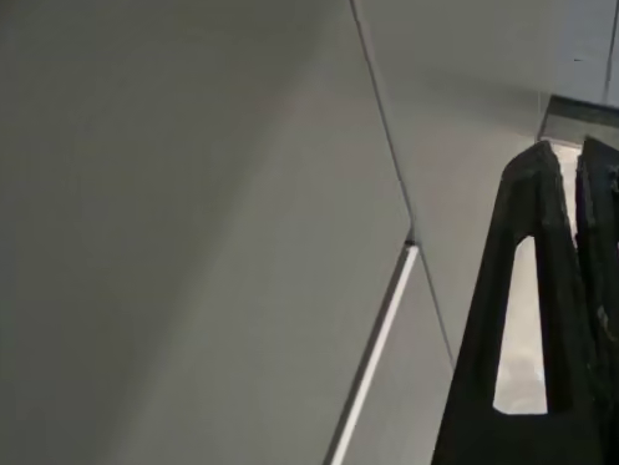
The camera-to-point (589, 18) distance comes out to 0.78m.
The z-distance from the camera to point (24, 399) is 0.21m.
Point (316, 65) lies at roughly 0.31m from the camera.
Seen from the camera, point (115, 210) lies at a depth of 0.22m.
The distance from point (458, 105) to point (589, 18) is 0.35m.
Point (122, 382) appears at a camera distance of 0.25m.
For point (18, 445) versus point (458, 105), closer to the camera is point (18, 445).
